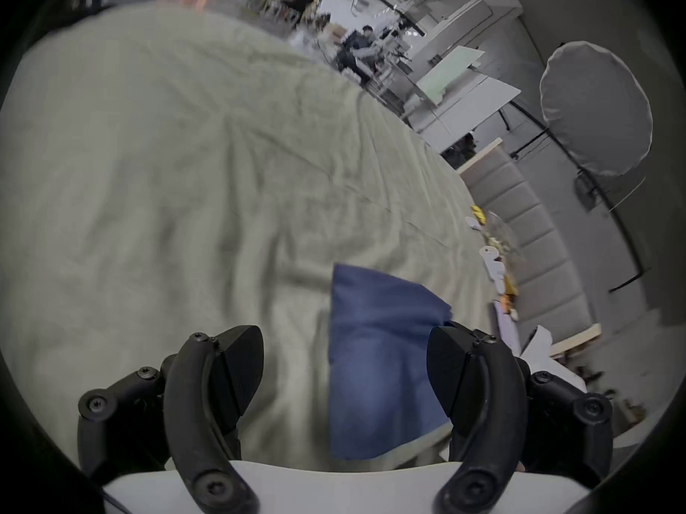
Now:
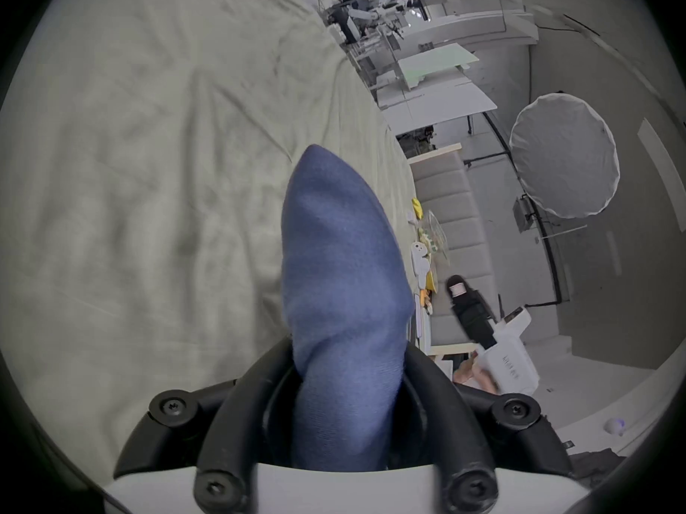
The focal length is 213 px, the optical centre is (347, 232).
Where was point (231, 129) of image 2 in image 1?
[267, 157]
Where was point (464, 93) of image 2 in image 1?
[486, 90]
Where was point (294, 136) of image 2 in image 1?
[331, 158]
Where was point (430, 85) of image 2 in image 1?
[453, 95]
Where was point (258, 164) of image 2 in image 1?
[297, 182]
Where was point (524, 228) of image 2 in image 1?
[590, 207]
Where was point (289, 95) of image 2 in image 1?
[315, 127]
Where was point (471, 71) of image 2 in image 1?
[485, 67]
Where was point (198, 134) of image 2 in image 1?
[238, 162]
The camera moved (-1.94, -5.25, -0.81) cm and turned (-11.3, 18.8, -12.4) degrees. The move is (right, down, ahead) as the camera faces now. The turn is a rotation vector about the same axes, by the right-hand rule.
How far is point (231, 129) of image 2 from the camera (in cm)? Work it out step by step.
Match in image 1: (267, 157)
Lens distortion: too large to triangulate
Depth by eye ≈ 17.9 cm
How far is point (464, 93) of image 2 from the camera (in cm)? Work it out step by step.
Match in image 1: (486, 90)
Lens distortion: too large to triangulate
Depth by eye ≈ 246.8 cm
